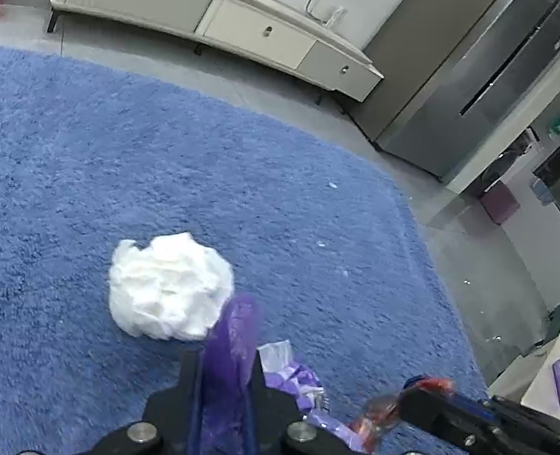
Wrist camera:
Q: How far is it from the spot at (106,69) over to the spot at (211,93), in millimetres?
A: About 1258 millimetres
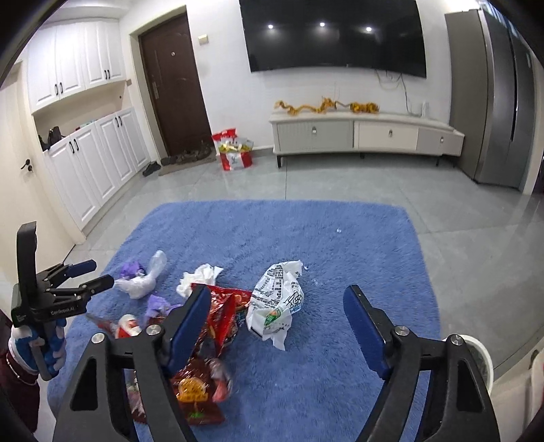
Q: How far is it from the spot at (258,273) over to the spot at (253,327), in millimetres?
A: About 116 millimetres
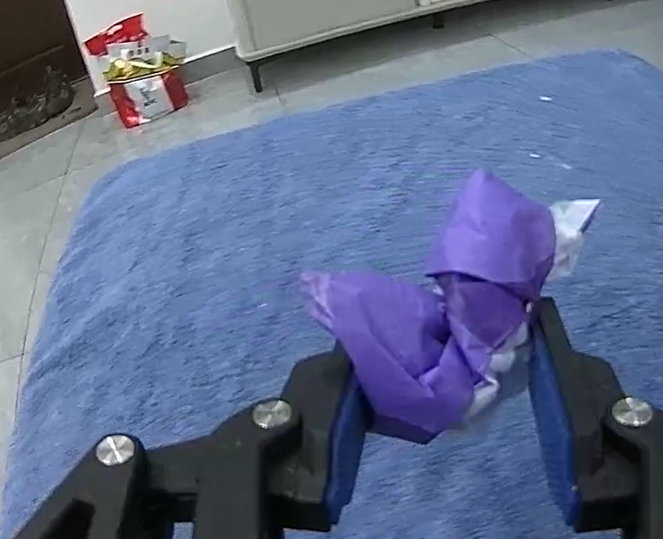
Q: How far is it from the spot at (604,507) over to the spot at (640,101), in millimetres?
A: About 460 millimetres
